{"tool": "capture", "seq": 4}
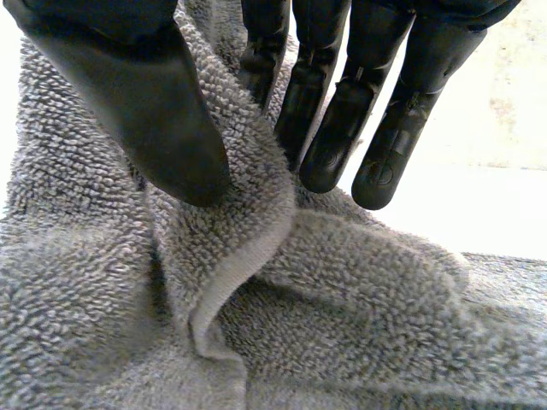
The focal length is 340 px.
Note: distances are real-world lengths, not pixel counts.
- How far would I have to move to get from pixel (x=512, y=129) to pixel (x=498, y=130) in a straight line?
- 21 millimeters.
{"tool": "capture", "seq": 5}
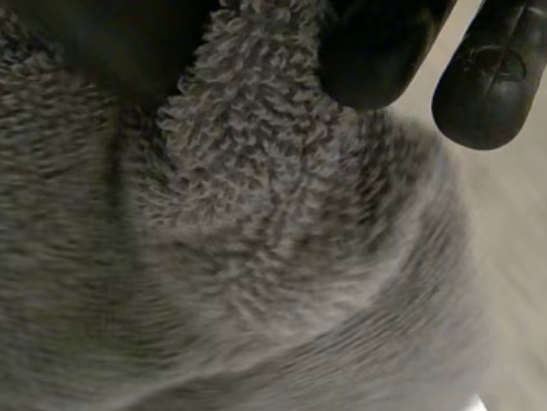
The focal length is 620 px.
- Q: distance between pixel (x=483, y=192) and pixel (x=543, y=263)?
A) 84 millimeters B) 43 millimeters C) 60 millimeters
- A
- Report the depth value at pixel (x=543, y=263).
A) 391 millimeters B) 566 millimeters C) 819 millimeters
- B
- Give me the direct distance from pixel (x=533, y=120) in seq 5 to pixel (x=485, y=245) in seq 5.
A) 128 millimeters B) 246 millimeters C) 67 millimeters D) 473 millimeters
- A
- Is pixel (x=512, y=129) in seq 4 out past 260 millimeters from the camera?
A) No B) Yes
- B
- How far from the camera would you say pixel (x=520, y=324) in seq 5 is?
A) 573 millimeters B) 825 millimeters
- A
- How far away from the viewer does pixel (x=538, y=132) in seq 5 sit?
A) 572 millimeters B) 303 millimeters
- A
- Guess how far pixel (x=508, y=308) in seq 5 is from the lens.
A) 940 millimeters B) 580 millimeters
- B
